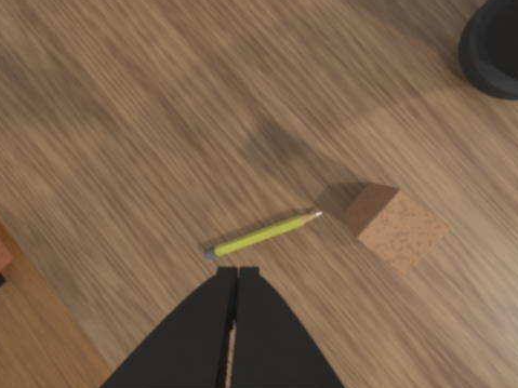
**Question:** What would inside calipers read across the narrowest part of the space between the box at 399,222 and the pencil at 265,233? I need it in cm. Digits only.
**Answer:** 1.8

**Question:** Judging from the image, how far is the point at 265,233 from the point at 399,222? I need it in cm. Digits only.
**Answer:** 12.8

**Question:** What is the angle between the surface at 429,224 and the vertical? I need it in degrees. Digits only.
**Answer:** 90

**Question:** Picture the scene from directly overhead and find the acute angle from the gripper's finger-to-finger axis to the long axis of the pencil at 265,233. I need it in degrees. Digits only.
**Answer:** 22

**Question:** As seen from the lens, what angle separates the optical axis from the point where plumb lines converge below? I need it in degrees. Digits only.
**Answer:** 12

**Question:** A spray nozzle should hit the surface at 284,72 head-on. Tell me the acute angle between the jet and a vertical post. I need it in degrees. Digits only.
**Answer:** 0

